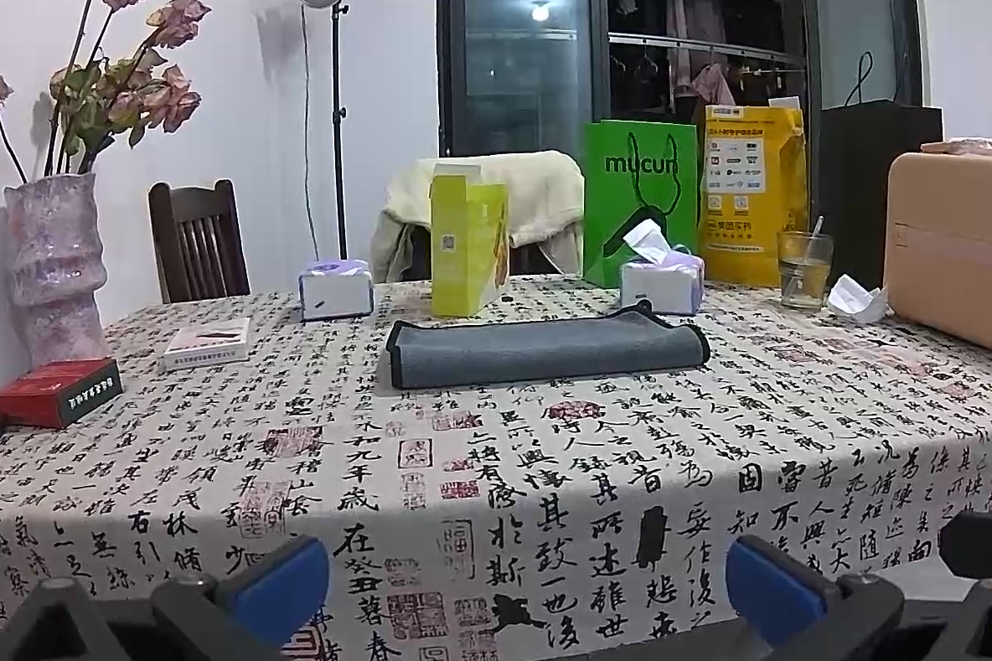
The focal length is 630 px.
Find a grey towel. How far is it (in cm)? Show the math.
Position in the image: (627, 341)
Endpoints: (390, 357), (702, 333)
Size in pixels = sqrt((702 - 390)^2 + (357 - 333)^2) = 313 px
Real size: about 29.3 cm
Depth = focal length * real size / size in pixels = 630 * 29.3 / 313 = 59.0 cm
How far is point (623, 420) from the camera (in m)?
0.464
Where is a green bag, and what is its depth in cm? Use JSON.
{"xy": [641, 171], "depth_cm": 94.4}
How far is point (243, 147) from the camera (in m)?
1.607
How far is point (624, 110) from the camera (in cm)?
314.5
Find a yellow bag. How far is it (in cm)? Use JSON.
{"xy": [752, 198], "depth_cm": 96.5}
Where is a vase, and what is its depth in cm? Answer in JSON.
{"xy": [54, 250], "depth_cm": 56.2}
